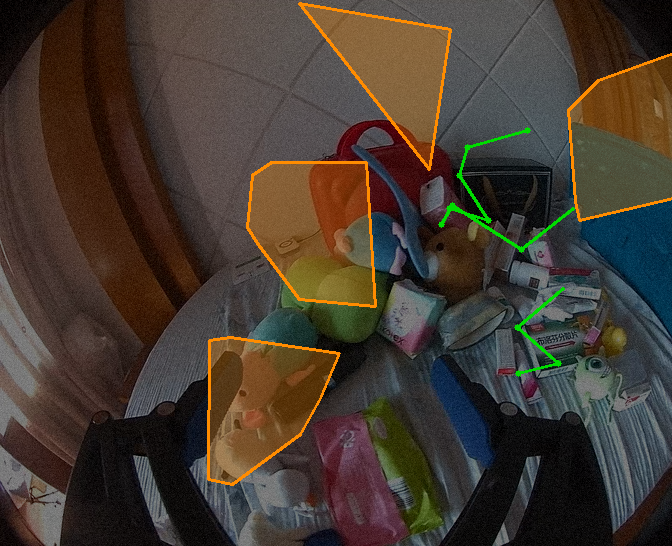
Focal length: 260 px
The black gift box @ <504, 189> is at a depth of 45.7 cm.
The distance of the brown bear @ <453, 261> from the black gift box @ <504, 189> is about 29.3 cm.
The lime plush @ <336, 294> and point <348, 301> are 2.1 cm apart.
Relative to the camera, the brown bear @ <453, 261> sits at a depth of 34.7 cm.
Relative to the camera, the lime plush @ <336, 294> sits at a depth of 35.2 cm.
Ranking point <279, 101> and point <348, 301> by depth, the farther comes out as point <279, 101>.
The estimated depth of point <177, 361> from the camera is 44.0 cm.
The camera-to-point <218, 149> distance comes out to 59.2 cm.
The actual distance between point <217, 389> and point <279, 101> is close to 68.7 cm.
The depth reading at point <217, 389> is 8.6 cm.
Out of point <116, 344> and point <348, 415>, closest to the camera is point <348, 415>.
